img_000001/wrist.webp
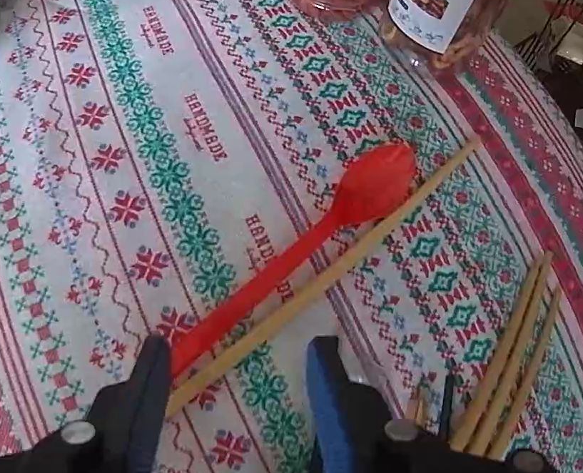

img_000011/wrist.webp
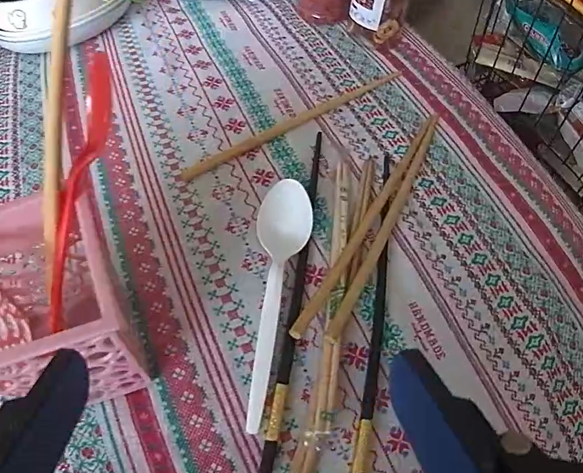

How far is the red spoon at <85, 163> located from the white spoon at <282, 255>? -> 0.139 meters
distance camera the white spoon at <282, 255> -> 0.273 meters
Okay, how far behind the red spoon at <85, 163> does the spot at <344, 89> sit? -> 0.214 meters
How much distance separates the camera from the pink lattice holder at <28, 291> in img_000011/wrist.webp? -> 0.213 meters
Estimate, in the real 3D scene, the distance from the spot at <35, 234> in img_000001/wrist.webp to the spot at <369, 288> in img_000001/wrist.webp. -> 0.156 meters
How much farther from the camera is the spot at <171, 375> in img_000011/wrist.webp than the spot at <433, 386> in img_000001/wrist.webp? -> 0.054 meters
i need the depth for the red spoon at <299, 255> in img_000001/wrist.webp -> 0.186 meters
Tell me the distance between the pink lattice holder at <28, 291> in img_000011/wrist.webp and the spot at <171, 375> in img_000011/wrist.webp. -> 0.095 meters
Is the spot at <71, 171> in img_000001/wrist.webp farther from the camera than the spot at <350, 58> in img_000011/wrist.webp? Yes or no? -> no
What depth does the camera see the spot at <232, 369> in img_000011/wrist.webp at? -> 0.240 meters
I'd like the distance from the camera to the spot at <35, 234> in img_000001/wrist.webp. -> 0.181 meters
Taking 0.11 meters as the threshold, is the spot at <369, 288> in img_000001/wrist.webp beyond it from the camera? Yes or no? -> yes
